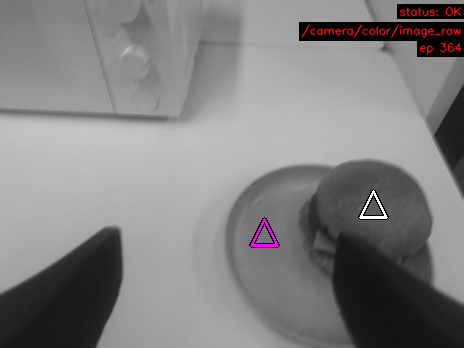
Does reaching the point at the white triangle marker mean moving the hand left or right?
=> right
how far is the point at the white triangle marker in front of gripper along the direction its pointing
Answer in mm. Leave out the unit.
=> 173
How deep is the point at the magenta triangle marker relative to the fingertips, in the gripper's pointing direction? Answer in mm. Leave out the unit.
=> 238
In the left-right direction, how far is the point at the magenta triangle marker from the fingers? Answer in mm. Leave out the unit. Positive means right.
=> +40
